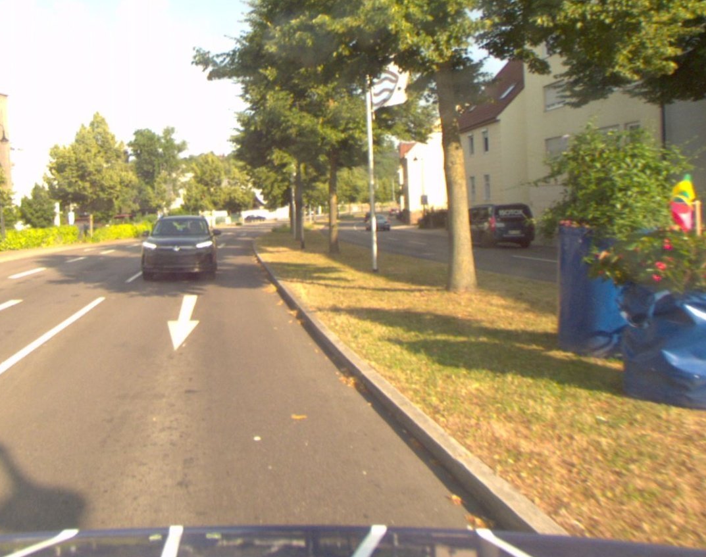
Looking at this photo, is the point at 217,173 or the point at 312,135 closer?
the point at 312,135

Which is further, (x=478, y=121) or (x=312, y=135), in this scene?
(x=478, y=121)

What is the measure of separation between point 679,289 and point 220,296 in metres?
8.91

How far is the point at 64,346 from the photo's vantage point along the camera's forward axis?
7.34 m

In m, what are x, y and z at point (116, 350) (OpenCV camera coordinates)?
(-3.02, 0.95, 7.20)

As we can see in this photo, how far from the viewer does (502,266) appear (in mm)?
19178

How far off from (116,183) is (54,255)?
11.1 meters

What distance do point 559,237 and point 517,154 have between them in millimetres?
33451

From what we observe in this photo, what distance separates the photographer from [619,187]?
20.1 feet

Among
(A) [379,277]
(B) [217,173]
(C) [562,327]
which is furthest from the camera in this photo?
(B) [217,173]

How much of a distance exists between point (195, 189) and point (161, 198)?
828 inches

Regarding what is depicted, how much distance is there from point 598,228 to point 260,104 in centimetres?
1512

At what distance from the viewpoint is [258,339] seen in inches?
320

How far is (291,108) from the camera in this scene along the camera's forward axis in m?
19.7

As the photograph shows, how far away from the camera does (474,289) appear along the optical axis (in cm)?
1256

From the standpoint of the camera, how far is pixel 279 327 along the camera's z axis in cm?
905

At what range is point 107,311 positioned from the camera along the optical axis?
33.1ft

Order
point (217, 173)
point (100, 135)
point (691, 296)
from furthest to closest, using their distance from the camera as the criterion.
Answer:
point (217, 173)
point (100, 135)
point (691, 296)

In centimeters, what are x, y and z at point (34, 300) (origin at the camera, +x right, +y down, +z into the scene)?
(-672, 54, 1149)

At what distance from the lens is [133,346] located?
7.42 m

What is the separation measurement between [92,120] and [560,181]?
37531 mm

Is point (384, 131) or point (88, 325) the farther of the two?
point (384, 131)

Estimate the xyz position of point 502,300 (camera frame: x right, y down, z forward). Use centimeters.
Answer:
(208, 30, 1040)
